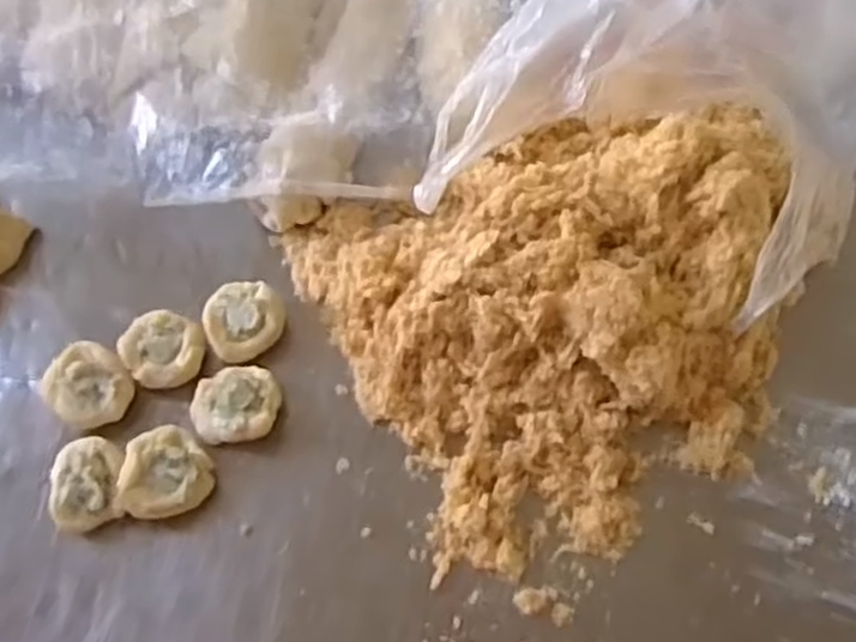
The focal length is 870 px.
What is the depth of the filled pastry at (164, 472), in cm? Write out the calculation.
Endpoints: (116, 481), (216, 480)
True size ≈ 6.0 cm
Size in pixels = √((216 - 116)² + (481 - 480)²) = 100 px
Depth = focal length · true size / size in pixels = 870 · 6.0 / 100 = 52.2 cm
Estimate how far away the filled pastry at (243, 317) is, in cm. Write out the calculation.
Endpoints: (201, 321), (286, 321)
True size ≈ 5.4 cm
Size in pixels = 286 - 201 = 85 px
Depth = focal length · true size / size in pixels = 870 · 5.4 / 85 = 55.3 cm
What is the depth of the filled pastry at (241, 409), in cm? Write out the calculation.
Endpoints: (190, 405), (281, 405)
True size ≈ 5.7 cm
Size in pixels = 281 - 190 = 91 px
Depth = focal length · true size / size in pixels = 870 · 5.7 / 91 = 54.5 cm
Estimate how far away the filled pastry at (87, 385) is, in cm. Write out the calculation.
Endpoints: (59, 353), (119, 420)
True size ≈ 5.6 cm
Size in pixels = √((119 - 59)² + (420 - 353)²) = 90 px
Depth = focal length · true size / size in pixels = 870 · 5.6 / 90 = 54.1 cm
